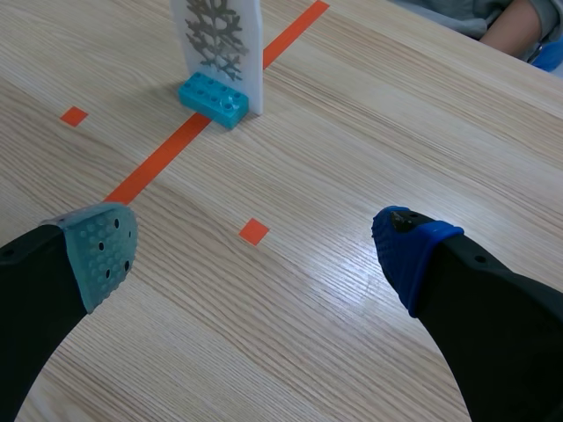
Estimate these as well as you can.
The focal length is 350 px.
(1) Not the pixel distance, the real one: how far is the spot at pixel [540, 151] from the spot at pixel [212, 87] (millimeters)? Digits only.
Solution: 370
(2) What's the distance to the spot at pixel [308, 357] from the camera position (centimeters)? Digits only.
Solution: 26.5
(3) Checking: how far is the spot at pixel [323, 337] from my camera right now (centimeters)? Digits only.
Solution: 27.3
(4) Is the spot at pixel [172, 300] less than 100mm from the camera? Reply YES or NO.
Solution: NO.
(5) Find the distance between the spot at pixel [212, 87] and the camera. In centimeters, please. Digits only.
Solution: 34.8
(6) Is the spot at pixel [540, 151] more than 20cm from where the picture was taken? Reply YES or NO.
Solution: YES.
